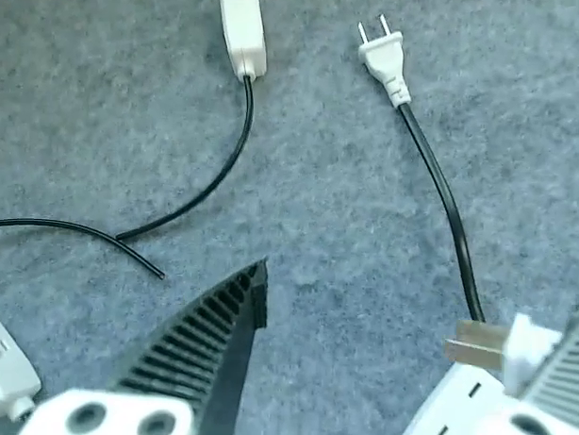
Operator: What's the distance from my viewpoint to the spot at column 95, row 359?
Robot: approx. 22.9 cm
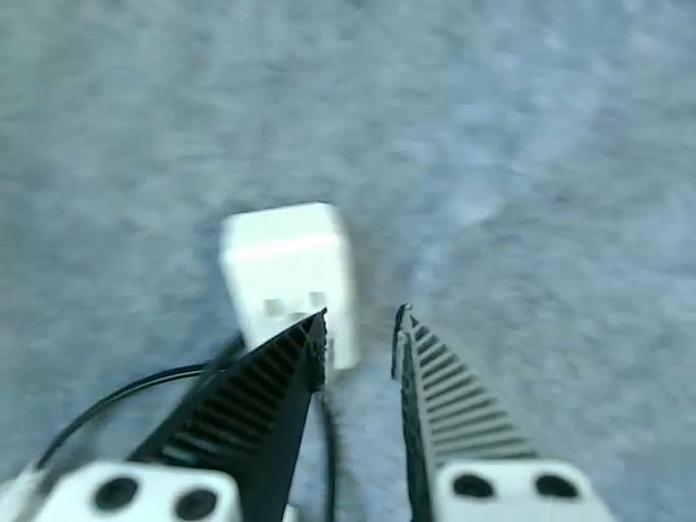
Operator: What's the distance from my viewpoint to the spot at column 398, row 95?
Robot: approx. 13.1 cm
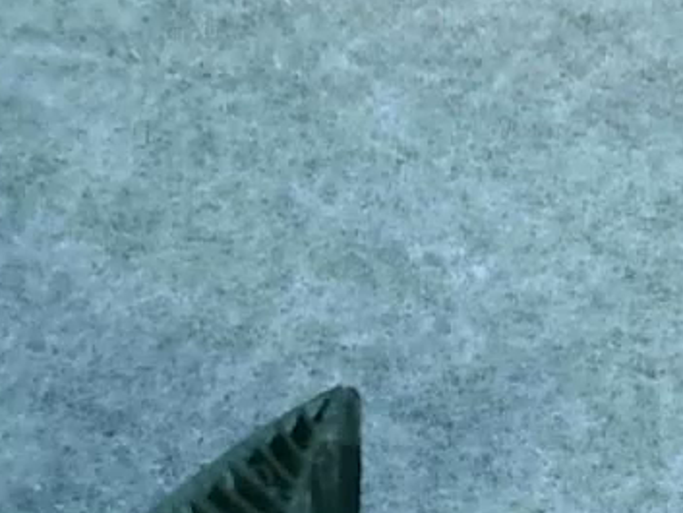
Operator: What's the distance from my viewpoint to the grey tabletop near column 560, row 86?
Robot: approx. 18.8 cm
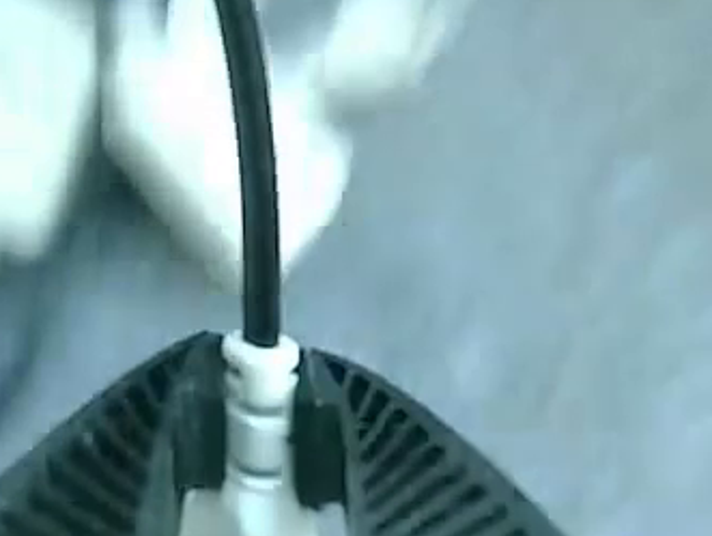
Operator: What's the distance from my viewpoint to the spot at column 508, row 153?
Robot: approx. 22.6 cm
